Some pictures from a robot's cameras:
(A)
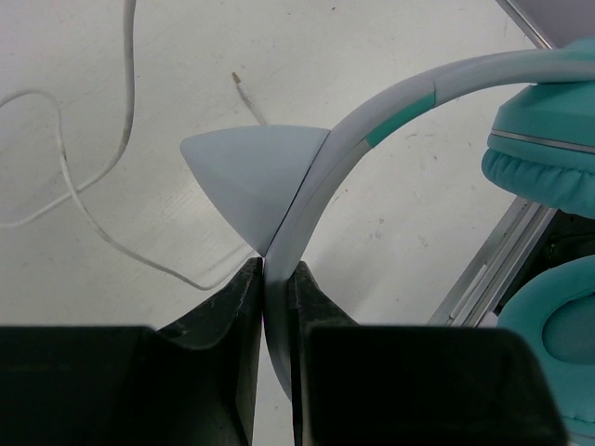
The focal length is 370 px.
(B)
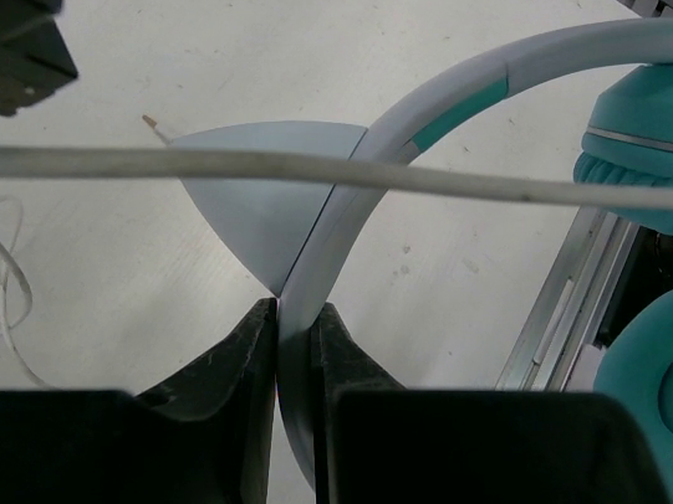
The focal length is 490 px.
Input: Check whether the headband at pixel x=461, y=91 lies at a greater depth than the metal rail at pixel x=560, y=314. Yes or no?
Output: no
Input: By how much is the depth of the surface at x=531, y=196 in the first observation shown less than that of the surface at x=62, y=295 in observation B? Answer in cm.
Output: 18.4 centimetres
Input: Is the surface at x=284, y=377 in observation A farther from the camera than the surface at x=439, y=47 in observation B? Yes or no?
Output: no
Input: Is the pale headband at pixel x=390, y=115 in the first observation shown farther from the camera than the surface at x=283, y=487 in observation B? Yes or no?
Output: no
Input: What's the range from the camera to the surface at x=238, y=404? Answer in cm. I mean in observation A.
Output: ~7.8 centimetres
